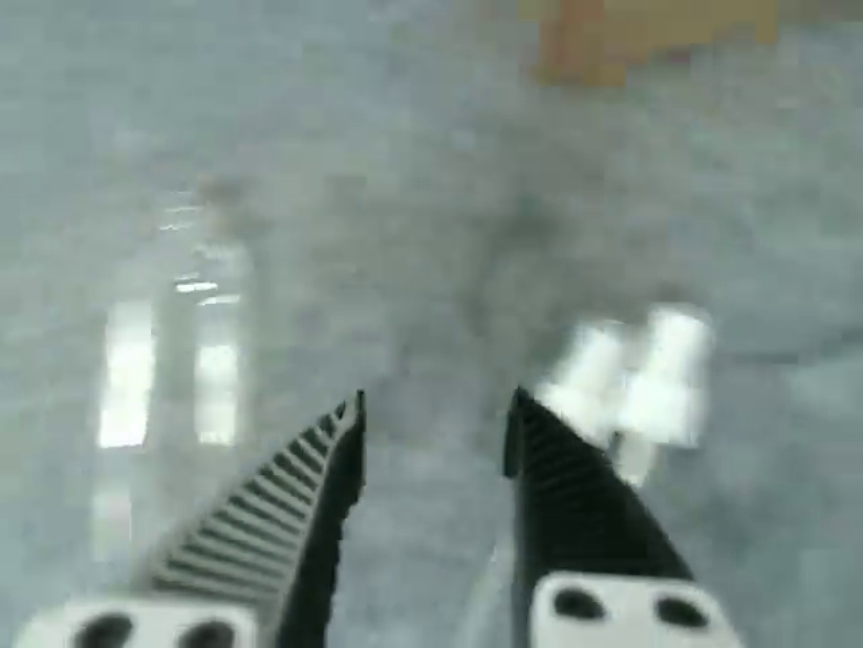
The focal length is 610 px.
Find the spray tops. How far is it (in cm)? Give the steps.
Pixel: (634, 385)
Edge pixels: (584, 322), (701, 429)
Span in the image = √((701 - 584)² + (429 - 322)²) = 159 px
Physical span ≈ 4.7 cm
Distance from the camera = focal length × physical span / span in the image = 610 × 4.7 / 159 = 18.0 cm
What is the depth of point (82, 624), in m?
0.069
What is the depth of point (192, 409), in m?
0.200
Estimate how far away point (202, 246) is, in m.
0.239
